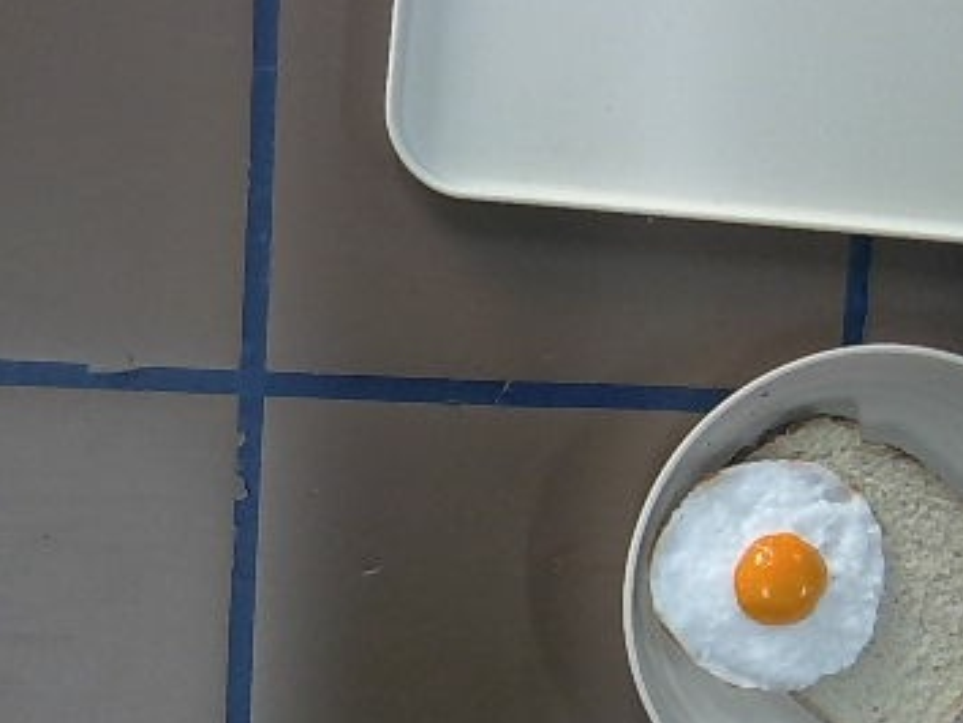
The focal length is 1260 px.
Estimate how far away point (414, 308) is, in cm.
50.0
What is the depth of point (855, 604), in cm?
48.9
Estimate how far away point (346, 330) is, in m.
0.50
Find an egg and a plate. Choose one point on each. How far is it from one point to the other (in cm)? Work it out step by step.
Egg: at (765, 569), depth ≈ 48.2 cm
Plate: at (958, 414), depth ≈ 49.8 cm
Difference in the image plane ≈ 10.1 cm
Depth difference = 49.8 − 48.2 = 1.6 cm
Distance = √(difference in the image plane² + depth difference²) = √(10.1² + 1.6²) = 10.2 cm
